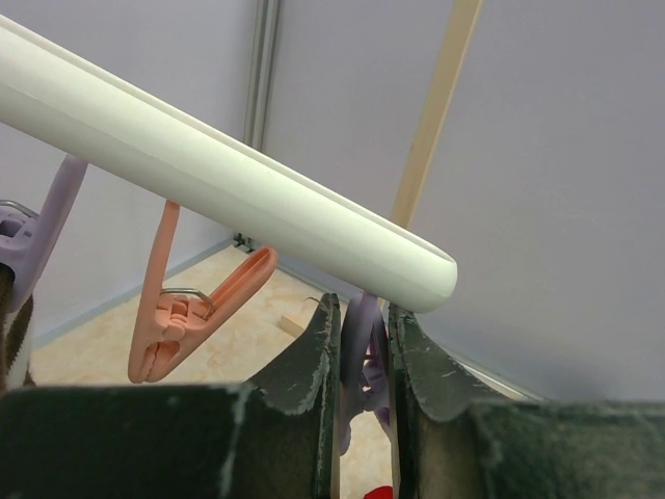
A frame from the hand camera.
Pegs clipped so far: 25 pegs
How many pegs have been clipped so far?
25 pegs

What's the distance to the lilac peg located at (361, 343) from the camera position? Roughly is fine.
123 millimeters.

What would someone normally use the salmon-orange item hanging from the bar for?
Clipping up laundry to dry

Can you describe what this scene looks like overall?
A thick white bar slants across the view with lilac and salmon-orange pegs hanging beneath it. Dark gripper fingers reach up from the bottom of the picture. Behind them are plain pale walls, a beige floor and a wooden pole.

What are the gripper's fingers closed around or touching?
A lilac peg

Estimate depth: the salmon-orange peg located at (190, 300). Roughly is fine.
129 millimeters.

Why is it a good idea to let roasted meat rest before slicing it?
Resting helps the meat keep more of its juices when it is cut.

